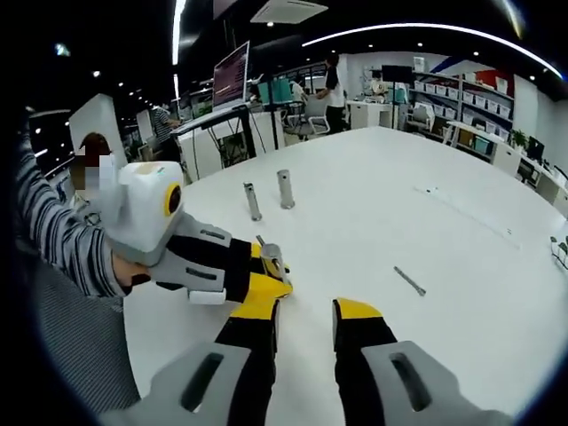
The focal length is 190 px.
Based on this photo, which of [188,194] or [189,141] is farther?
[189,141]

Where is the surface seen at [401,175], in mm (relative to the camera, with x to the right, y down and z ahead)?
(255, -101, 392)

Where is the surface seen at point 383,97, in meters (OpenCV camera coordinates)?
(1.928, -2.621, 3.149)

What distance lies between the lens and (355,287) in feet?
0.616

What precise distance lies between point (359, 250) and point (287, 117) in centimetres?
282.0

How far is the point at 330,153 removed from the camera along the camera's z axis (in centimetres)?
53.6

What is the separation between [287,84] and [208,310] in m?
1.887

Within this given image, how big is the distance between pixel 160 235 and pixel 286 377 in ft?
0.509

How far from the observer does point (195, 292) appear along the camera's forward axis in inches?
4.81

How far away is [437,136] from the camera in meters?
3.222

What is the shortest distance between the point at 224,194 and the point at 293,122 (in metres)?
2.521

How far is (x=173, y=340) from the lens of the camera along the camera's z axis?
0.143m

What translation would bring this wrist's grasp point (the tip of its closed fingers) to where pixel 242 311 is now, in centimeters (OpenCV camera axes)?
(-3.2, -1.1, -3.6)

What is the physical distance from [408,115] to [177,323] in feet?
16.851

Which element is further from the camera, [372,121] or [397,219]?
[372,121]

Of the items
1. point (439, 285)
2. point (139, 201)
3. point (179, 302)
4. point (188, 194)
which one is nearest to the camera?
point (139, 201)

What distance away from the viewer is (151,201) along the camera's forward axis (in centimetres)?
9.5

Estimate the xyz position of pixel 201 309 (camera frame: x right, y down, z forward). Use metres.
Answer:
(-0.108, 0.106, 0.179)

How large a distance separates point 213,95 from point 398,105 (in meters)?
3.748

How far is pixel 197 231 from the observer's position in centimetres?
16.8

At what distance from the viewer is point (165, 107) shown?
2430 mm

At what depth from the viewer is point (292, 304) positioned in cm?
18.2

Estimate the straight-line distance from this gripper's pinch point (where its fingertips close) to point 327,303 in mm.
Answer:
66

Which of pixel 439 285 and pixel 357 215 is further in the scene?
pixel 357 215

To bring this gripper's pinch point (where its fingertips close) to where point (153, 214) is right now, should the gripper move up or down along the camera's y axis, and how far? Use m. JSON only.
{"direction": "up", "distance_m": 0.064}

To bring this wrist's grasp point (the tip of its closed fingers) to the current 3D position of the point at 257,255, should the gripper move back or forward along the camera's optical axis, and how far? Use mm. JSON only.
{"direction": "forward", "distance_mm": 57}

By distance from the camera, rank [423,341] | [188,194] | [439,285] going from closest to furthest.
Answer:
[423,341]
[439,285]
[188,194]
